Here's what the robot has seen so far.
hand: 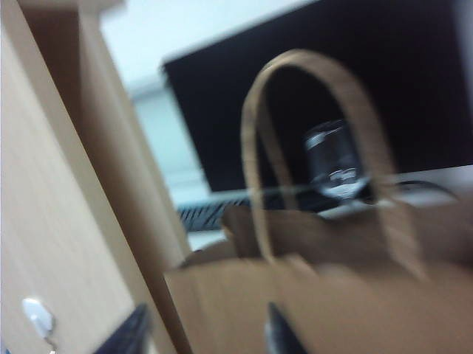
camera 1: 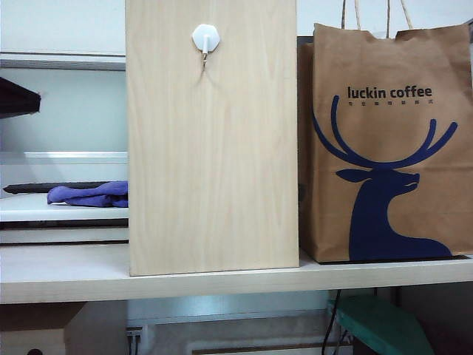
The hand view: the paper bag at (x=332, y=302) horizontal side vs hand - right
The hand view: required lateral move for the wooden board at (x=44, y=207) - left
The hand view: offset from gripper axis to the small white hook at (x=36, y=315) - left: 159 millimetres, then down: 158 millimetres
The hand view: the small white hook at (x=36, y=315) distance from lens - 272 millimetres
